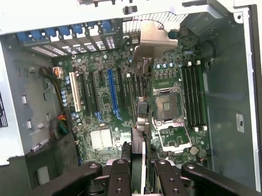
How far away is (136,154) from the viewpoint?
0.129m

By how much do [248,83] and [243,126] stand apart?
72mm

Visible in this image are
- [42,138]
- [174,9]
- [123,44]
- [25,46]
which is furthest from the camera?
[123,44]

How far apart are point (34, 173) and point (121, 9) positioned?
0.257 metres

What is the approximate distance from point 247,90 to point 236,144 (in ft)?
0.340

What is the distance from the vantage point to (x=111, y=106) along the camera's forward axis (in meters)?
0.363

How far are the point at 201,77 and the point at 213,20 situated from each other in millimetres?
148

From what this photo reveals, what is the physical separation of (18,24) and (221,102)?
349mm

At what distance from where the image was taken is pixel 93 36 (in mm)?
252

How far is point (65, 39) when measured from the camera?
0.248 metres

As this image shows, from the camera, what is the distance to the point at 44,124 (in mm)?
286

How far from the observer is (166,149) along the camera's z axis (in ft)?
1.071

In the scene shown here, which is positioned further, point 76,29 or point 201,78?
point 201,78

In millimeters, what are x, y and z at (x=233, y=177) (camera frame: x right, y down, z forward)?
(192, 144, 296)

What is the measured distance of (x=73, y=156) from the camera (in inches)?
12.97

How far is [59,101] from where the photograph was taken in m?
0.356

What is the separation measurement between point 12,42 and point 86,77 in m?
0.149

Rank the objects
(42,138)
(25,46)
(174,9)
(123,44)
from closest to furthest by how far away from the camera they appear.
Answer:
1. (174,9)
2. (25,46)
3. (42,138)
4. (123,44)

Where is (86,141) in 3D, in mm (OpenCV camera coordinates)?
(-100, 95, 367)

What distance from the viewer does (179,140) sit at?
37.5 centimetres

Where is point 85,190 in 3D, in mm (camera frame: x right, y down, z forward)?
(-26, 53, 93)

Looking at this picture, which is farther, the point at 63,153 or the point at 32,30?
the point at 63,153
